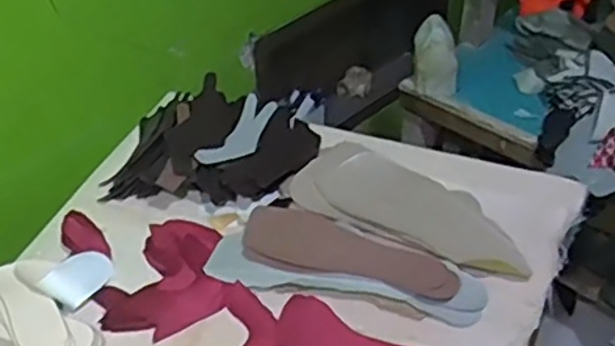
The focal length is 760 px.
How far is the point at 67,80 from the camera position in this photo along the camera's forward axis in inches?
48.81

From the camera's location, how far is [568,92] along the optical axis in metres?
1.266

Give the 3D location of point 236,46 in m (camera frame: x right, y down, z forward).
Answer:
(-0.144, -0.256, 1.532)

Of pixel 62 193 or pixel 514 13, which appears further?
pixel 514 13

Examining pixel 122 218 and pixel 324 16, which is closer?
pixel 122 218

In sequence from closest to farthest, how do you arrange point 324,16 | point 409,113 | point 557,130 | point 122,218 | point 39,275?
point 39,275
point 122,218
point 557,130
point 409,113
point 324,16

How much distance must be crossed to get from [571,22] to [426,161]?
0.599 meters

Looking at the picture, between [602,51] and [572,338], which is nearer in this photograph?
[602,51]

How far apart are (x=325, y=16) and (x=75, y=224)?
3.444 feet

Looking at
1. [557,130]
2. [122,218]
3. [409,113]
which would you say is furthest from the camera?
[409,113]

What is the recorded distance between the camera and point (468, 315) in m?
0.848

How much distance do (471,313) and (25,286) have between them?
1.680ft

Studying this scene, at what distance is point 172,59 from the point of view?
1445mm

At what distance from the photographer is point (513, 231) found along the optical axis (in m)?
0.933

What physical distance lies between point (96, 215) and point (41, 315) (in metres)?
0.184

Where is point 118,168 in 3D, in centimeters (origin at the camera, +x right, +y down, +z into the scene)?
(-26.3, -0.7, 103.9)

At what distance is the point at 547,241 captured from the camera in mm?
935

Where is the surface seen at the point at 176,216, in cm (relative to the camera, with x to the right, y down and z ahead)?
(-17.2, 5.8, 98.3)

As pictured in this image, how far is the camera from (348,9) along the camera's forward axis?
1.903 m

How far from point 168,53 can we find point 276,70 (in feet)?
1.406

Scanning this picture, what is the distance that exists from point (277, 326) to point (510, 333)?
256mm

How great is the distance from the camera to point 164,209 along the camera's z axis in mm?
996

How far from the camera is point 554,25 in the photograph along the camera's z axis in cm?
142.8
